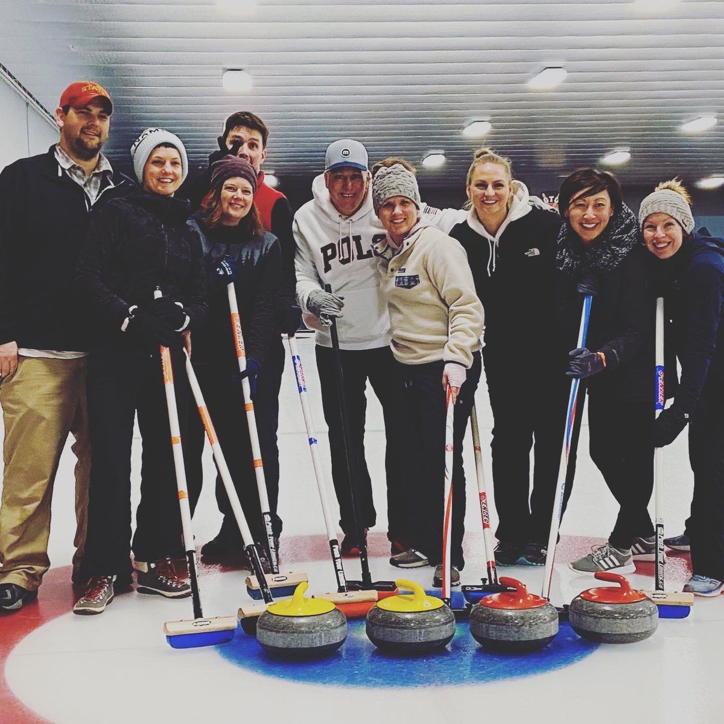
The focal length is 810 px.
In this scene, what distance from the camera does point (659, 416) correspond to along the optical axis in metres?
3.05

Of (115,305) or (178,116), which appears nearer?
(115,305)

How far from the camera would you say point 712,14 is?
24.3 ft

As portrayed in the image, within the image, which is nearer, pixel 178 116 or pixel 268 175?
pixel 178 116

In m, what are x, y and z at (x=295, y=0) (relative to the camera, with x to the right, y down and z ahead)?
(-0.55, -3.02, 6.78)

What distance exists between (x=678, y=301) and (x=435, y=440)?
1.11 m

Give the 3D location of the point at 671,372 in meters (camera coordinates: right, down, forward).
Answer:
(1.29, 0.04, 3.39)

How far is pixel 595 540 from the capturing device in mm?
3941

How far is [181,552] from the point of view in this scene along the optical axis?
10.9ft

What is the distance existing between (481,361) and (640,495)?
0.89m

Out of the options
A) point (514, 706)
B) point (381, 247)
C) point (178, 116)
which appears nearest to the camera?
point (514, 706)

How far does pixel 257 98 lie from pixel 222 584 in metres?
7.19

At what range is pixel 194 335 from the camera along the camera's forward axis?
11.4ft

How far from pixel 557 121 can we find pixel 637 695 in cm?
954

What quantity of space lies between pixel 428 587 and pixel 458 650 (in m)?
0.62

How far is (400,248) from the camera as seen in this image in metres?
3.41

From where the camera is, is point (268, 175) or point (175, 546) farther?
point (268, 175)

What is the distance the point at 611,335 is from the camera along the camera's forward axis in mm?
3322

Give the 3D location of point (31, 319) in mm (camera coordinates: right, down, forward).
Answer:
(-1269, -163, 3117)

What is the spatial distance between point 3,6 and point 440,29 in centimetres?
374

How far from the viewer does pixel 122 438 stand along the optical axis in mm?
3115

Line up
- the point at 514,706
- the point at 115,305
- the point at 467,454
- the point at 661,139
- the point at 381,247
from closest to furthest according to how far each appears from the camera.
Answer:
1. the point at 514,706
2. the point at 115,305
3. the point at 381,247
4. the point at 467,454
5. the point at 661,139

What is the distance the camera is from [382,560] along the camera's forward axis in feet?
11.8
